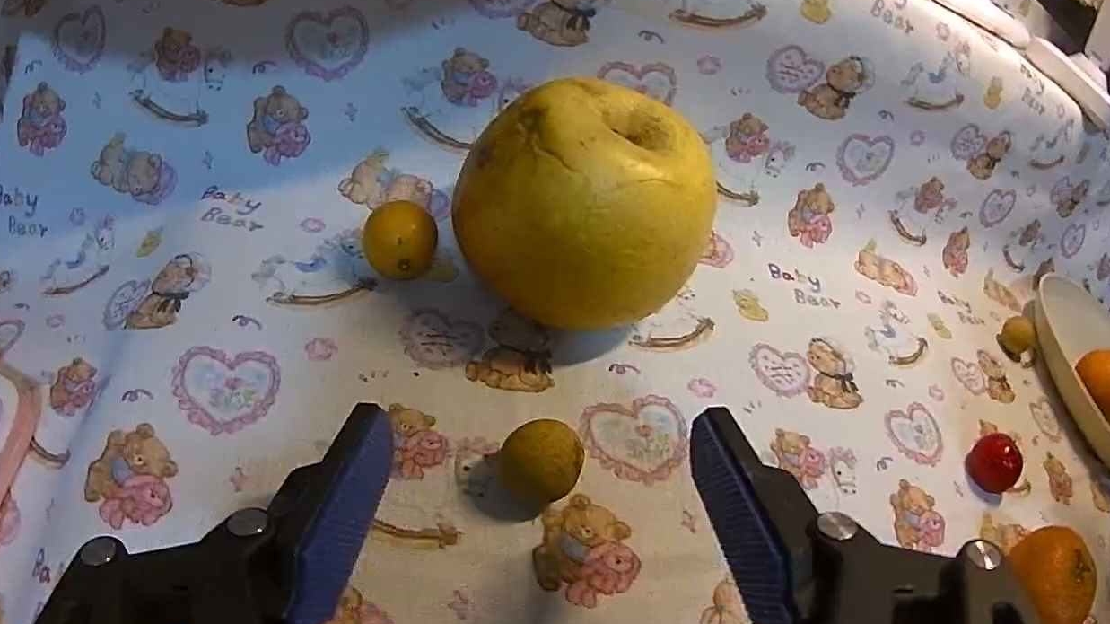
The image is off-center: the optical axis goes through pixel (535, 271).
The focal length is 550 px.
> In cm, what is the displacement from the camera's optical center to the big yellow apple? Use the axes x right, y up, z backward.
(1.4, 2.0, -15.5)
